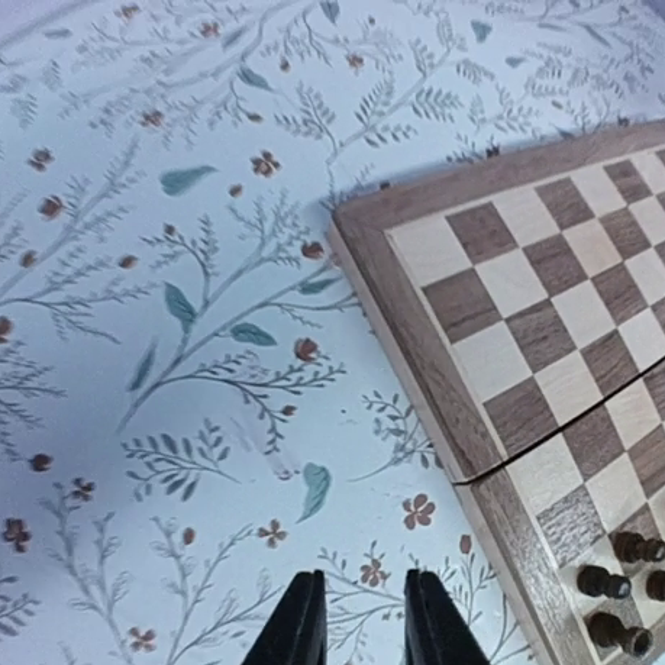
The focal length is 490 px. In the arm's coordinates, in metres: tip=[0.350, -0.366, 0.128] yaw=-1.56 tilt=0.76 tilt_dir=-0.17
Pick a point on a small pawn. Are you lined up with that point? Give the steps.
Small pawn: pixel (606, 629)
Going straight down, the gripper lands at: (319, 535)
Offset right in the picture ≈ 0.131 m
Offset up in the picture ≈ -0.052 m
Picture right, in the arm's axes = (cos(yaw), sin(yaw)) = (cos(-1.56), sin(-1.56)) = (0.011, -1.000)
Picture up, in the arm's axes = (-sin(yaw), cos(yaw)) = (1.000, 0.011)
Move = offset right × picture right + offset up × picture up = 0.131 × (0.011, -1.000) + (-0.052) × (1.000, 0.011) = (-0.051, -0.132) m
Target = tip + move = (0.350, -0.366) + (-0.051, -0.132) = (0.299, -0.498) m
Distance to move = √((-0.051)² + (-0.132)²) = 0.142 m
Lined up (within 0.02 m)? 0.142 ≥ 0.02, so no
